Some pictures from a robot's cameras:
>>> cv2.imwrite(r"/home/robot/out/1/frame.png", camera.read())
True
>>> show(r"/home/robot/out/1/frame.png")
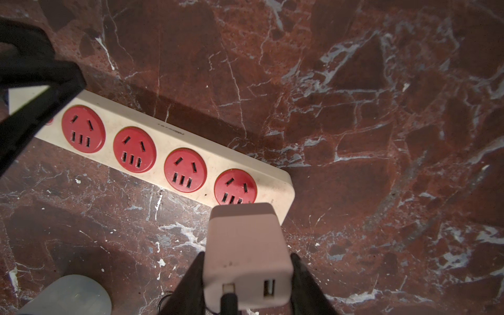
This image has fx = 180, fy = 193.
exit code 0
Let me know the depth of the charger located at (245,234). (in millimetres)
around 91 mm

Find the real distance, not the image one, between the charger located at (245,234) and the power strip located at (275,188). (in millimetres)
around 63 mm

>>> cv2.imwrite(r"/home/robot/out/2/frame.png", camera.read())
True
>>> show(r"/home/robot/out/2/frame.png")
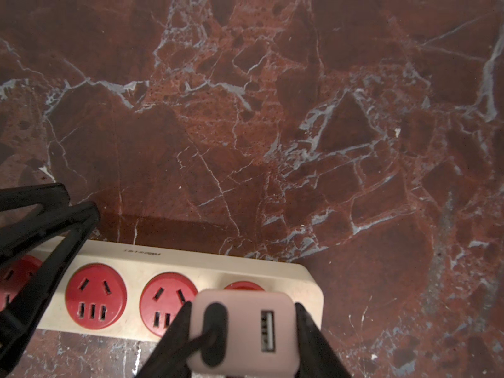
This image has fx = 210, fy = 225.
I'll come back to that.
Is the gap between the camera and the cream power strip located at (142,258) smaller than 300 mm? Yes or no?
yes

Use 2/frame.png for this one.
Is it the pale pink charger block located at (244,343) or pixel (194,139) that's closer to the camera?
the pale pink charger block located at (244,343)

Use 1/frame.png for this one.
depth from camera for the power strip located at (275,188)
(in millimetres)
around 147 mm

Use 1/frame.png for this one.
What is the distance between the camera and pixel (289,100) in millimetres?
around 156 mm

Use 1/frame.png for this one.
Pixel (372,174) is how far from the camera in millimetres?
around 167 mm

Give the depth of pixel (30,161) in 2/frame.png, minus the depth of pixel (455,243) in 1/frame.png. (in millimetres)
-29 mm

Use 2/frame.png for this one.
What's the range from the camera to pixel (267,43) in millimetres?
around 160 mm

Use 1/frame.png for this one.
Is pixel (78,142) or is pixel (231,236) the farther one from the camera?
pixel (78,142)

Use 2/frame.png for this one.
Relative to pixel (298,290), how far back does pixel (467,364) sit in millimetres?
around 37 mm

